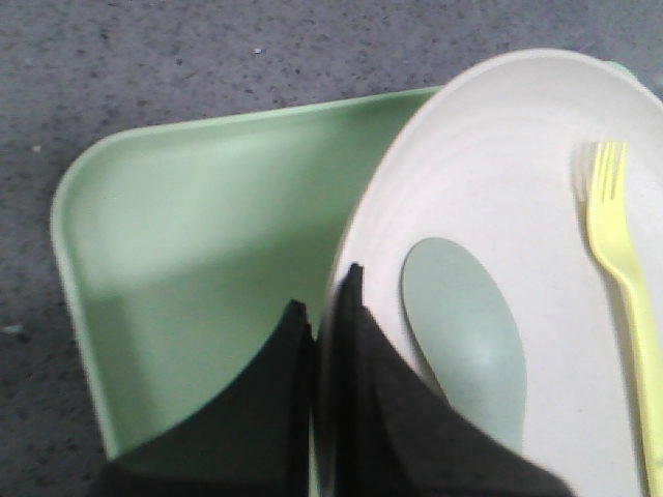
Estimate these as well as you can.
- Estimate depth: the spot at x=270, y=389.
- 0.082 m
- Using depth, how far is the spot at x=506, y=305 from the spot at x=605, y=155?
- 0.084 m
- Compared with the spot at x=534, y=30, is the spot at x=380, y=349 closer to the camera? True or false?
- true
